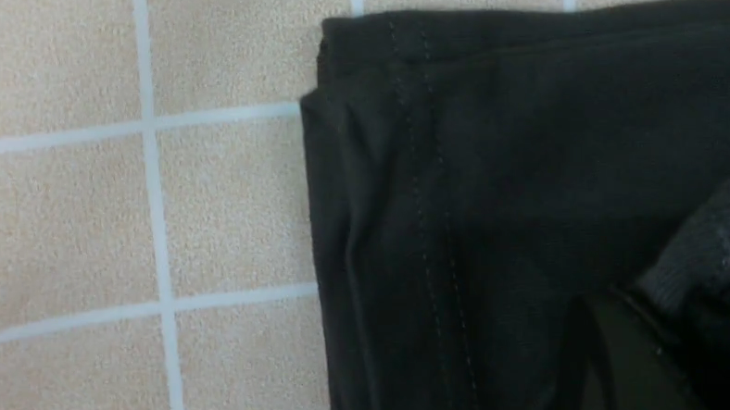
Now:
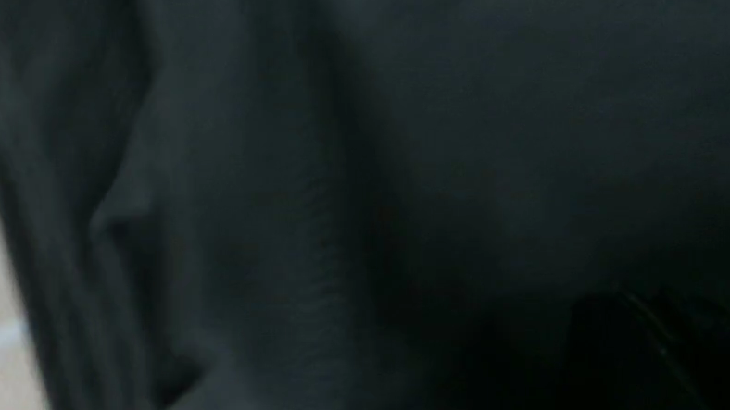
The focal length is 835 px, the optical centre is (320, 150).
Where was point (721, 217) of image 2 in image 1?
out of view
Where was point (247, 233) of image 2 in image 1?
out of view
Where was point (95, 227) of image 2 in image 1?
out of view
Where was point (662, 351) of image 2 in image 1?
on the gripper
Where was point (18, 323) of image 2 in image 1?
out of view
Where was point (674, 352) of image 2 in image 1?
on the gripper
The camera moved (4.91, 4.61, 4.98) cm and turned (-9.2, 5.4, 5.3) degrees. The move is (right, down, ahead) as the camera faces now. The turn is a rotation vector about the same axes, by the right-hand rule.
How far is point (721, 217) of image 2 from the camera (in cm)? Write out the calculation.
In image 1: out of view, so can't triangulate
Depth by eye ≈ 13.7 cm
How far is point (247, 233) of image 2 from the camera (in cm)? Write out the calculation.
In image 1: out of view, so can't triangulate
Depth by eye ≈ 13.5 cm
